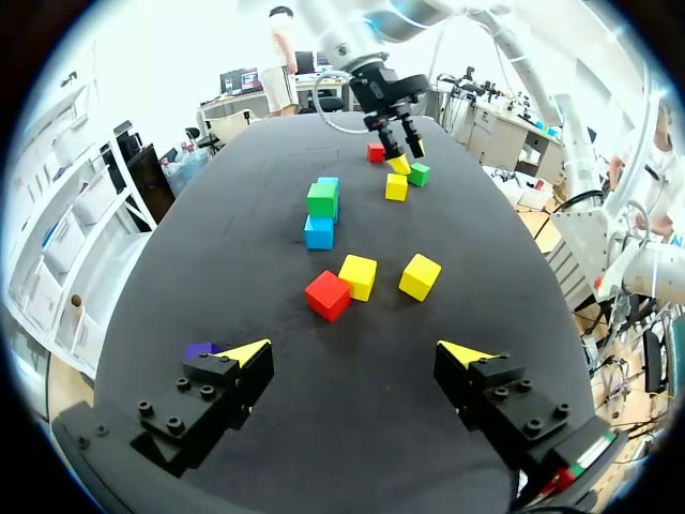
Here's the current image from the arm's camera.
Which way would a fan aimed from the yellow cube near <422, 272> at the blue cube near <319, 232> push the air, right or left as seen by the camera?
left
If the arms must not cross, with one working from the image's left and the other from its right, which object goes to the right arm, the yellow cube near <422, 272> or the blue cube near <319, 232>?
the yellow cube
